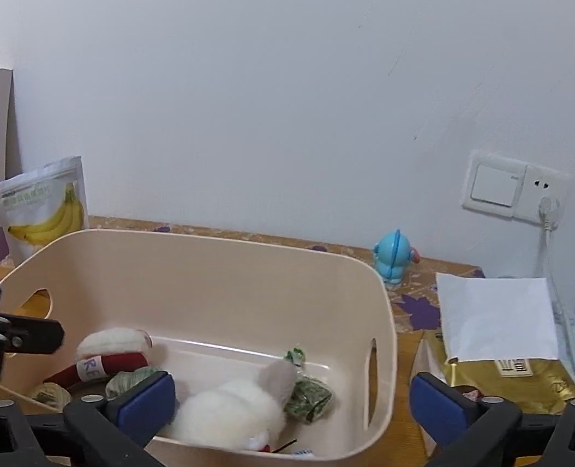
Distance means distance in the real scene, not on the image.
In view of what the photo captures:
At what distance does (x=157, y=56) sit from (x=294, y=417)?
0.521m

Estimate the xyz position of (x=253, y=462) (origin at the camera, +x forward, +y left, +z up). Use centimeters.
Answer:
(16.2, 1.6, -10.2)

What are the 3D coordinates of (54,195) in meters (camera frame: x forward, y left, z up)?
(0.450, 0.290, 0.054)

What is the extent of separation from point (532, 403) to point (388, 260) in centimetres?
27.6

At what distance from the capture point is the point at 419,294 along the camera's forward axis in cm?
50.3

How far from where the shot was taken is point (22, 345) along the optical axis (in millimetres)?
159

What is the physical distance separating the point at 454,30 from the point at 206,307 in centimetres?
46.7

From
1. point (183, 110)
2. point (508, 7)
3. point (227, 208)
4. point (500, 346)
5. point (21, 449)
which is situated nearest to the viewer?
point (21, 449)

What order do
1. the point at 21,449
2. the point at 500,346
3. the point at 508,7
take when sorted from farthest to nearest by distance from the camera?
the point at 508,7, the point at 500,346, the point at 21,449

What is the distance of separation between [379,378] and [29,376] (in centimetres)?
28.6

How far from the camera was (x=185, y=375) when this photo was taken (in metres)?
0.350

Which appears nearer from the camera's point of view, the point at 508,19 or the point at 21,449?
the point at 21,449

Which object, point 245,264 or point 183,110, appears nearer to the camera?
point 245,264

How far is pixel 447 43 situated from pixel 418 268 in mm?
323

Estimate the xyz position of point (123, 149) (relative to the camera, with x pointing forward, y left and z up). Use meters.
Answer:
(0.618, 0.266, 0.143)

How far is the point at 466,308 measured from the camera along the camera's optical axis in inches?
12.72

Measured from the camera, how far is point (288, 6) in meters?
0.495

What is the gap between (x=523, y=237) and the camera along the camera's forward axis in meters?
0.565

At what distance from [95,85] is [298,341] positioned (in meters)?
0.516

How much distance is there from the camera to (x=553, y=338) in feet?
0.992

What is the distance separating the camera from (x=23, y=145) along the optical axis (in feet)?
2.107

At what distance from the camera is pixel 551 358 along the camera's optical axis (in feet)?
0.958

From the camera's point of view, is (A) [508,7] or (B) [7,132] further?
(B) [7,132]
